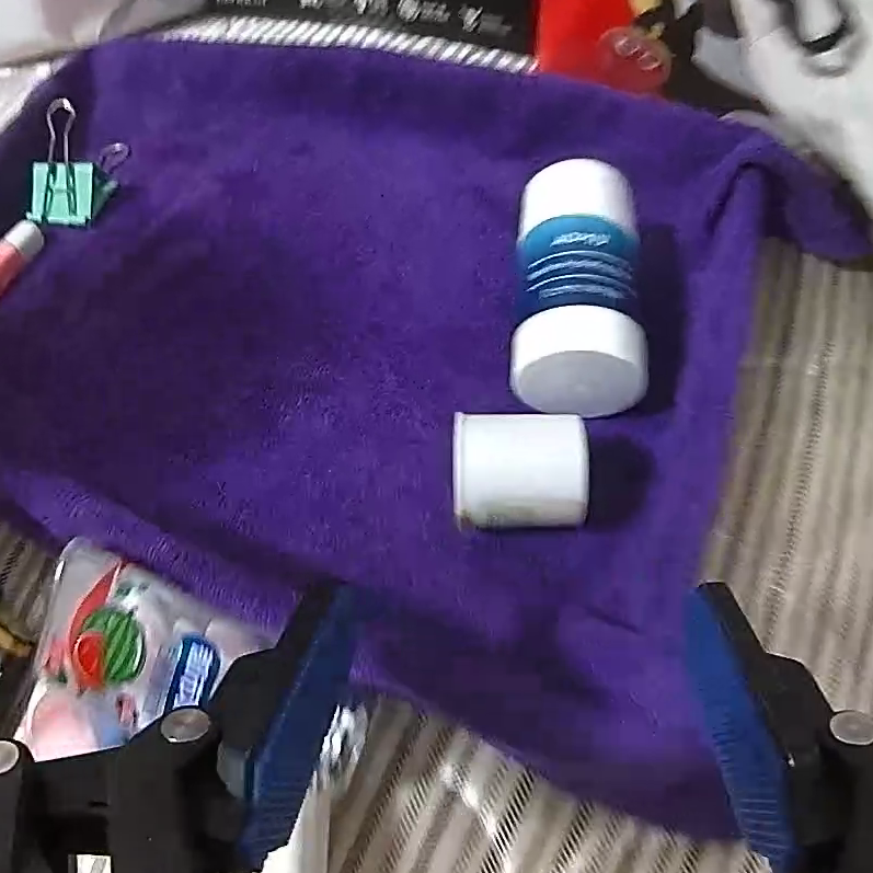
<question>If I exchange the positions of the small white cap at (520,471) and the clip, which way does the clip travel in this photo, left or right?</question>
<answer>right</answer>
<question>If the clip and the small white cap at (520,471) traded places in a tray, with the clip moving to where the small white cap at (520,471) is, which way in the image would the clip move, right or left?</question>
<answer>right</answer>
